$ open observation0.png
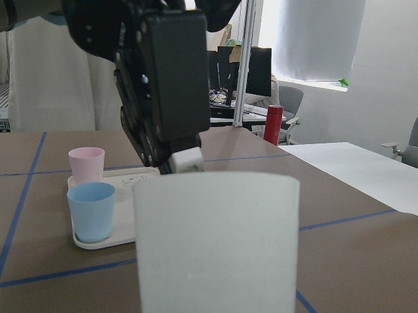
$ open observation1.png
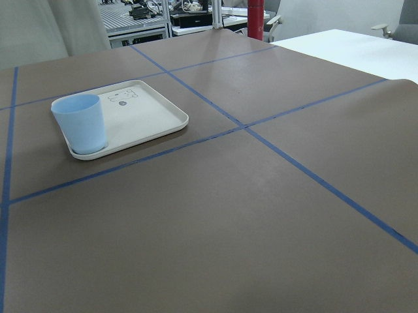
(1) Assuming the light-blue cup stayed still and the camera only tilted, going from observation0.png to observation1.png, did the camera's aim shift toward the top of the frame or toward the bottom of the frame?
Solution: Toward the bottom of the frame
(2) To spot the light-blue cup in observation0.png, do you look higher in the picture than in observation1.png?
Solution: No
